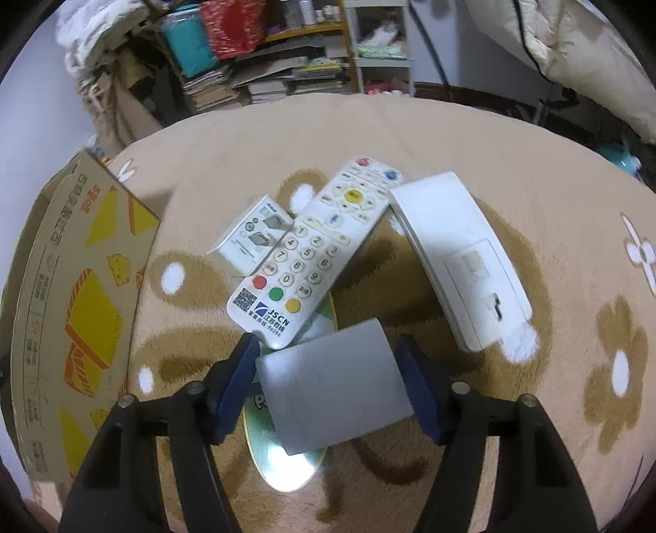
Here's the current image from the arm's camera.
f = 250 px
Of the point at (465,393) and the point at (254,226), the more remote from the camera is the point at (254,226).
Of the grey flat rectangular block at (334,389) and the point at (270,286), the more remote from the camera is the point at (270,286).
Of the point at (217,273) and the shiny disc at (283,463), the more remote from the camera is the point at (217,273).
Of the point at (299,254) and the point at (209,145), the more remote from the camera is the point at (209,145).
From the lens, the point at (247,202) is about 7 inches away.
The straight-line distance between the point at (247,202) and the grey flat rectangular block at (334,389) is 6 inches.
